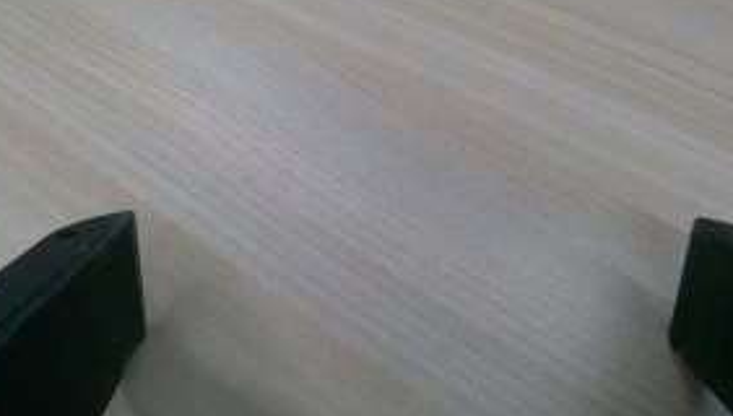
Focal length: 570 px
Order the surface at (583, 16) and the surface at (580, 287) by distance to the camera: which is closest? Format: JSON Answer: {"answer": "surface at (580, 287)"}
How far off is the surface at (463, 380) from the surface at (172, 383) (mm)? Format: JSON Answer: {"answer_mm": 50}
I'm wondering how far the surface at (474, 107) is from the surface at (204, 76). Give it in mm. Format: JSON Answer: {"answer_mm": 60}
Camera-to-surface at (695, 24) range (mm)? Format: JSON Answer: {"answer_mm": 133}
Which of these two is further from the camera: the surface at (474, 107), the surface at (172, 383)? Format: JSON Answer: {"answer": "surface at (474, 107)"}
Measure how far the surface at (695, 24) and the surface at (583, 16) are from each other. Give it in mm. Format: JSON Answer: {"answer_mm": 26}
